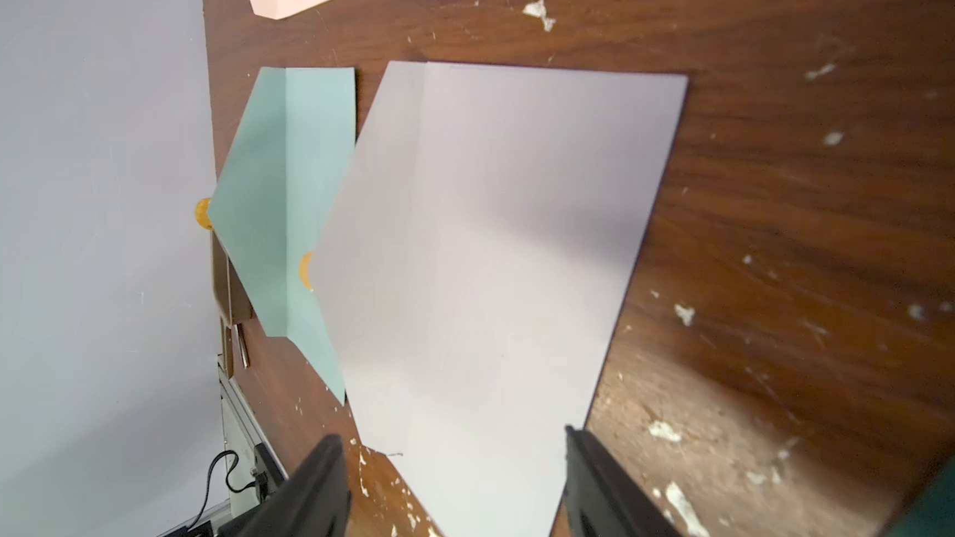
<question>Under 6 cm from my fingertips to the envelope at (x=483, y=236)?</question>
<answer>No</answer>
